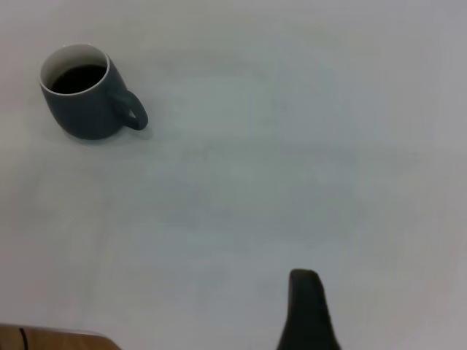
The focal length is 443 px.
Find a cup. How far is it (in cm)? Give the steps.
Position in the image: (87, 109)
Edge pixels: (55, 120), (120, 75)
Size in the image = √((120 - 55)² + (120 - 75)²) = 79 px
Actual size ≈ 9.3 cm
Depth = focal length · actual size / size in the image = 443 · 9.3 / 79 = 52.2 cm
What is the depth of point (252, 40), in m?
0.645
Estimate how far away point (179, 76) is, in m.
0.613
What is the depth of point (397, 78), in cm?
60.9
